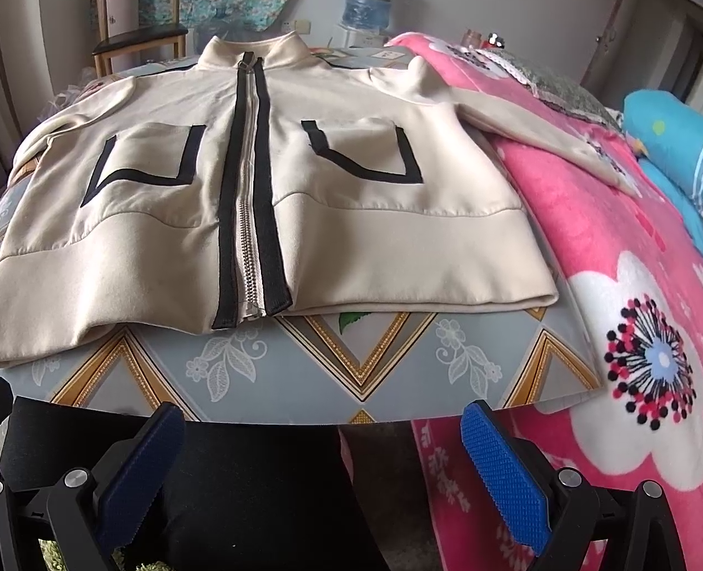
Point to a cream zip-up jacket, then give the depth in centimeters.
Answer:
(258, 192), 22.7 centimeters

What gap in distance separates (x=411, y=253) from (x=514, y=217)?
96 millimetres

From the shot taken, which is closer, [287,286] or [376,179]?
[287,286]

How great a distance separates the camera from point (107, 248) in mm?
163

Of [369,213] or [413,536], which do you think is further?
[413,536]

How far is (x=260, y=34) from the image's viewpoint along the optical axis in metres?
1.579

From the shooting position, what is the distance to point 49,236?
0.180 metres

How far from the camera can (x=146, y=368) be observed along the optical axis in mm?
155

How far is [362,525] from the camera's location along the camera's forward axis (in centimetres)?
17.7

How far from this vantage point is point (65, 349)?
14.1 centimetres

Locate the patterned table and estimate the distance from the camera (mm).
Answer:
(258,369), 168 mm

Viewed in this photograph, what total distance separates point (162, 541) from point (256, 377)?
4.76 inches

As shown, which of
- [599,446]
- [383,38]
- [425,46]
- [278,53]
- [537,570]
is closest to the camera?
[537,570]

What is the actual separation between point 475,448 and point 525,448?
0.076 ft

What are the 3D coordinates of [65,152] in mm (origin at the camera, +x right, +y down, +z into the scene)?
(-294, -152, 252)

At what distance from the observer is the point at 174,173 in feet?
0.798

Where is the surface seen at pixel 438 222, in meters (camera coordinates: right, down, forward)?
(0.064, -0.047, 0.249)

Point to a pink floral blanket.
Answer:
(648, 336)

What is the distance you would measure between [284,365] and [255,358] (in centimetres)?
1.5

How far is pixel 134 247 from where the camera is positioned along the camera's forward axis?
16.3cm
